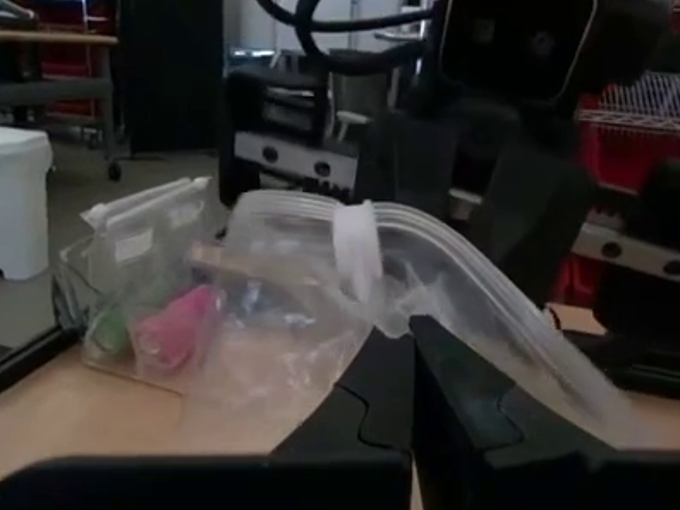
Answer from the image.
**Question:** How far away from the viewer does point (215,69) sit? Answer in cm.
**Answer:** Its depth is about 466.1 cm.

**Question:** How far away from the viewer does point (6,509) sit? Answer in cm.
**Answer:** Its depth is about 3.7 cm.

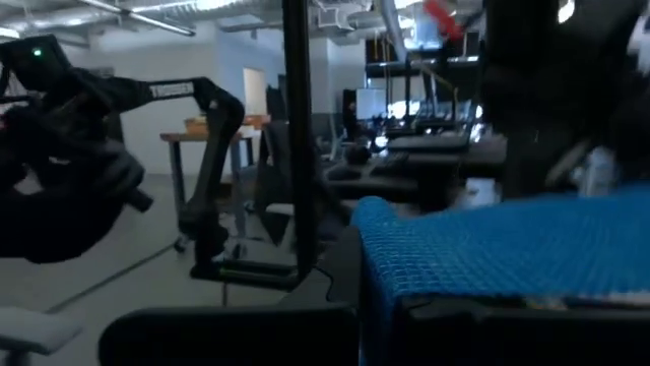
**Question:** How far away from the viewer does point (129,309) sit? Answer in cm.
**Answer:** Its depth is about 185.2 cm.

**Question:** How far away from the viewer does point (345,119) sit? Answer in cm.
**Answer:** Its depth is about 475.0 cm.

